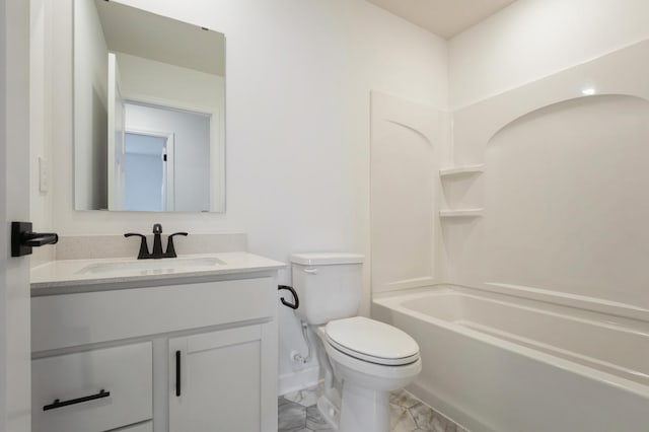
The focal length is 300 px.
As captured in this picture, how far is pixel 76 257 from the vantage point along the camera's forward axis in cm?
132

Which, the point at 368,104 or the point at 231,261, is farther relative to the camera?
the point at 368,104

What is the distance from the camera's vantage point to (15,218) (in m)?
0.52

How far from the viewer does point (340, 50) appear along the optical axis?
2.05 meters

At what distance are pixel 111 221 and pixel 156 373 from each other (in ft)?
2.59

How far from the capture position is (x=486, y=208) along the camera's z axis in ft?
7.34

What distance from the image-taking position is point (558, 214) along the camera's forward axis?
186 cm

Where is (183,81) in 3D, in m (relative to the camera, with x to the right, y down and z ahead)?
(-0.74, -0.71, 1.59)

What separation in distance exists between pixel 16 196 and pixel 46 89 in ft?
3.45

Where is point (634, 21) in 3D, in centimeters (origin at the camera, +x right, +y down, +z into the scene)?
(164, -103, 160)

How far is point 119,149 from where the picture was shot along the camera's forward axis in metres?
1.45

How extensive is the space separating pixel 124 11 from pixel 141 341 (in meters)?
1.50

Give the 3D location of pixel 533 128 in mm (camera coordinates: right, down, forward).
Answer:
(1375, -576, 1984)

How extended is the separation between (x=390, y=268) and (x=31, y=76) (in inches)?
82.8

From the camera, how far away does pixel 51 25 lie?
1283 mm

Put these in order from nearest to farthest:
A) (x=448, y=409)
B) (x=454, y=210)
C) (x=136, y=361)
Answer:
(x=136, y=361) → (x=448, y=409) → (x=454, y=210)

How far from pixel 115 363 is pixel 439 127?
253 cm

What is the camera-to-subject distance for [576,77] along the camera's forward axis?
176cm

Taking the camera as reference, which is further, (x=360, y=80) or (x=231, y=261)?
(x=360, y=80)

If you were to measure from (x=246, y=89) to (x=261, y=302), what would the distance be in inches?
47.1

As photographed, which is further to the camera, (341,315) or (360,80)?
(360,80)

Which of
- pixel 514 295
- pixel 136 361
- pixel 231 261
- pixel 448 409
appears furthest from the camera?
pixel 514 295

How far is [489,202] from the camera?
7.28 ft
